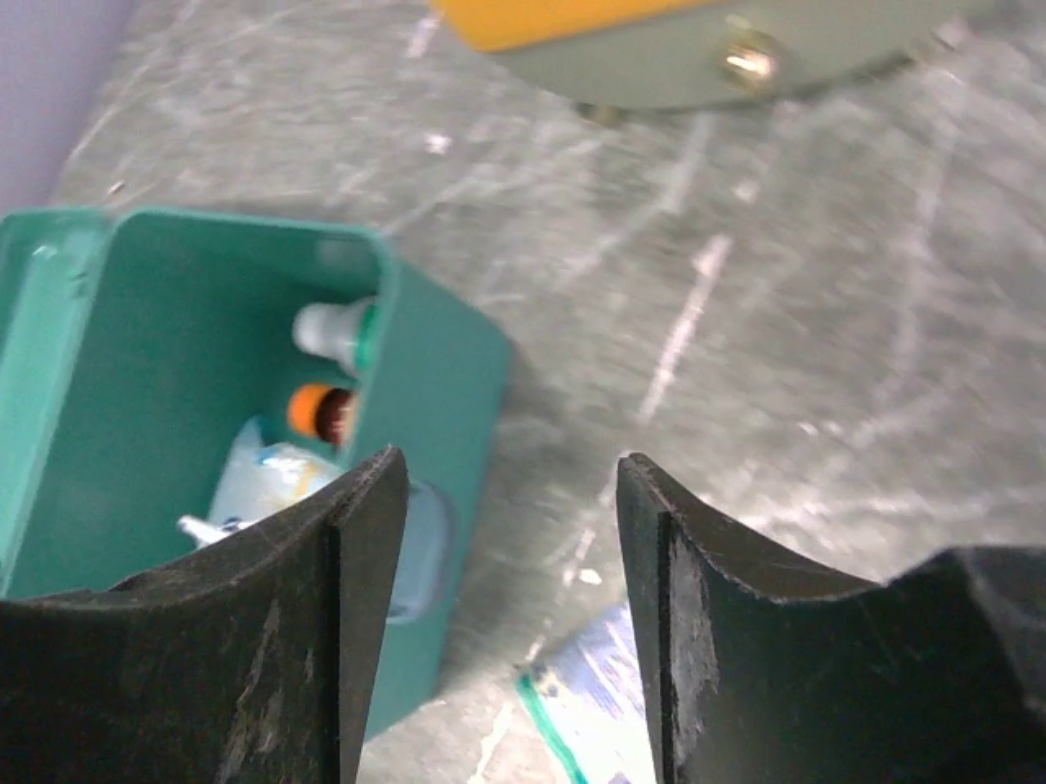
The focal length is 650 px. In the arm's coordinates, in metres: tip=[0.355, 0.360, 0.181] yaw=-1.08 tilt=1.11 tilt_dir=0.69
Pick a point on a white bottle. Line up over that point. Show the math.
White bottle: at (335, 334)
Spot straight below the gripper: (660, 487)
Gap right in the image ≈ -0.154 m
Gap up in the image ≈ 0.078 m
Image right, in the arm's axes = (cos(yaw), sin(yaw)) = (cos(-1.08), sin(-1.08)) = (0.471, -0.882)
Image up, in the arm's axes = (-sin(yaw), cos(yaw)) = (0.882, 0.471)
Move = gap right × image right + gap up × image up = -0.154 × (0.471, -0.882) + 0.078 × (0.882, 0.471) = (-0.004, 0.173) m
New position = tip + move = (0.355, 0.360) + (-0.004, 0.173) = (0.351, 0.533) m
Distance to move = √((-0.004)² + 0.173²) = 0.173 m
Lined up to begin with (within 0.02 m)? 0.173 ≥ 0.02, so no
